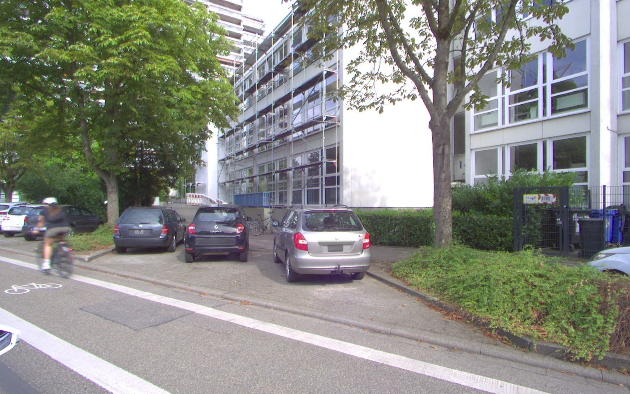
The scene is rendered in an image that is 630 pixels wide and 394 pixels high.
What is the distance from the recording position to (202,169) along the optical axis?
3280 centimetres

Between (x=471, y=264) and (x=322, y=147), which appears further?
(x=322, y=147)

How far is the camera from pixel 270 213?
1927cm

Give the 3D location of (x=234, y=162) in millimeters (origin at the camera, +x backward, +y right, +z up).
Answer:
(-29030, -7041, 2889)

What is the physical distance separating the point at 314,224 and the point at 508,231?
6914 mm

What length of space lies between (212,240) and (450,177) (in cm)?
597

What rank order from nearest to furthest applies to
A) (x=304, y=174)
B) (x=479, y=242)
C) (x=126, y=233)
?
(x=126, y=233)
(x=479, y=242)
(x=304, y=174)

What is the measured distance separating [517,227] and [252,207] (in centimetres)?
1824

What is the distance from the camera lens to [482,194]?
10.7 m

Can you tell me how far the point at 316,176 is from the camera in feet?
57.6

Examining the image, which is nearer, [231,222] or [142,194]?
[231,222]

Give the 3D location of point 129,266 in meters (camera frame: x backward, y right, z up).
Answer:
(-8.12, -4.57, -1.64)

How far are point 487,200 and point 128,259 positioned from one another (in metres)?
11.3

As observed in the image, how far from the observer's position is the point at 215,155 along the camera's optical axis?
3055 cm

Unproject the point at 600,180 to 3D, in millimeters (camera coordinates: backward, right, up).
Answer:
(-12821, 10974, 606)

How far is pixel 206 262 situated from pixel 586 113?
15149mm

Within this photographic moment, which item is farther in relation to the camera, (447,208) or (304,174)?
(304,174)

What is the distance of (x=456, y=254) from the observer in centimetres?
629

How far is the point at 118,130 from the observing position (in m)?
13.4

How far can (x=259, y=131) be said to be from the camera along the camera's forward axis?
2460cm

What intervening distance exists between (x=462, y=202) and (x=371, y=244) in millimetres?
6053

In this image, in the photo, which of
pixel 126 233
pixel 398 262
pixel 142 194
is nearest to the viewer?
pixel 398 262

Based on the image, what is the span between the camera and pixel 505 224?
32.6 feet
